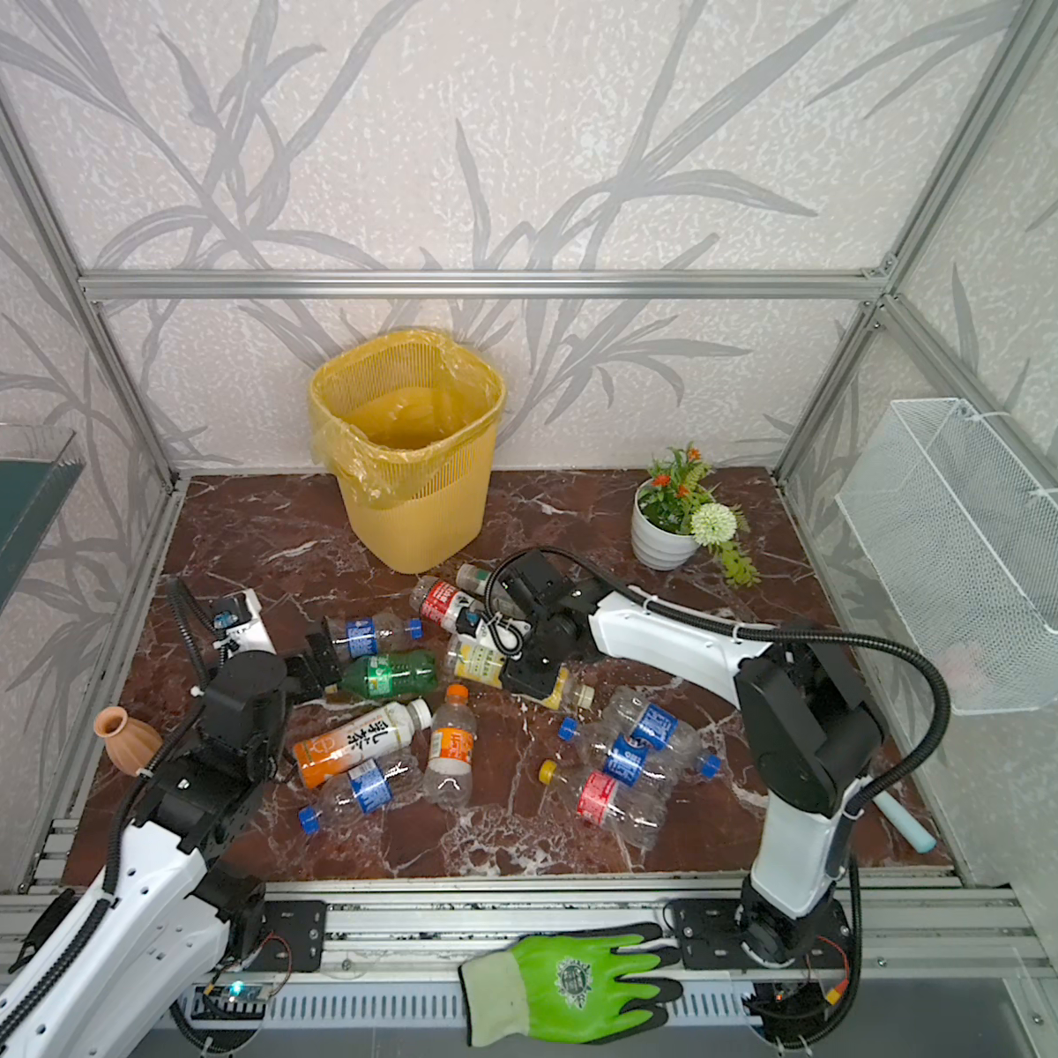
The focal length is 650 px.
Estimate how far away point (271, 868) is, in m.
0.800
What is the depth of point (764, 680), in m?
0.495
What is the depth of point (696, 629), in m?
0.577
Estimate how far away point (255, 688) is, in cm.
56.3
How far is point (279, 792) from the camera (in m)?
0.862
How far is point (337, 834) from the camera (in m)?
0.827
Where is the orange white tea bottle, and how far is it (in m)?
(319, 756), 0.834 m
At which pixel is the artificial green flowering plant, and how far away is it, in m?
(677, 495), 0.991 m
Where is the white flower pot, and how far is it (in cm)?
(663, 548), 102.4 cm
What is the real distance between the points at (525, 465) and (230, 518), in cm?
55.7
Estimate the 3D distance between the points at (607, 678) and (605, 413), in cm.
48.5
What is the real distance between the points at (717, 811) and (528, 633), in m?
0.347
